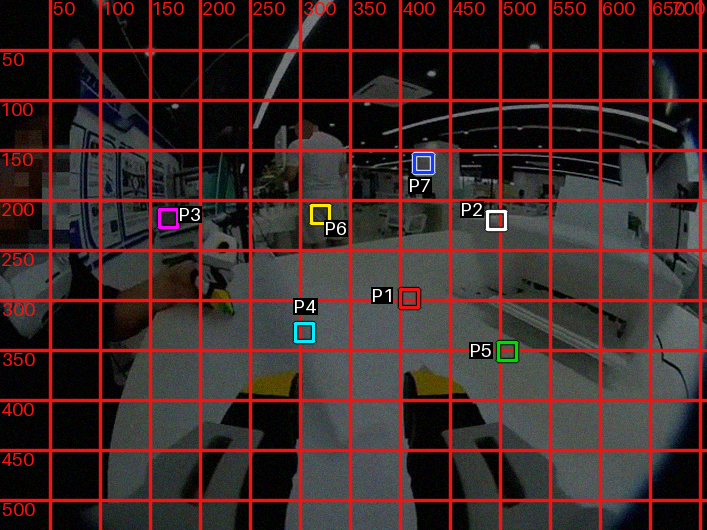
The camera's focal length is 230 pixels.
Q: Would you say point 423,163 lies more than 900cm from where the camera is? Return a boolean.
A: false
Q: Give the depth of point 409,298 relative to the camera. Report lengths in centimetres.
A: It's about 41.0cm away.
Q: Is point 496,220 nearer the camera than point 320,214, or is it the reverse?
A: It's point 496,220.
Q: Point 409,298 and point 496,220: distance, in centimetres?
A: Close to 21.2cm.
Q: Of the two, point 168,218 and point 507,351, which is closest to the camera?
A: Point 507,351.
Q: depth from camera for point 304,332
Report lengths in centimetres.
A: 31.9cm from the camera.
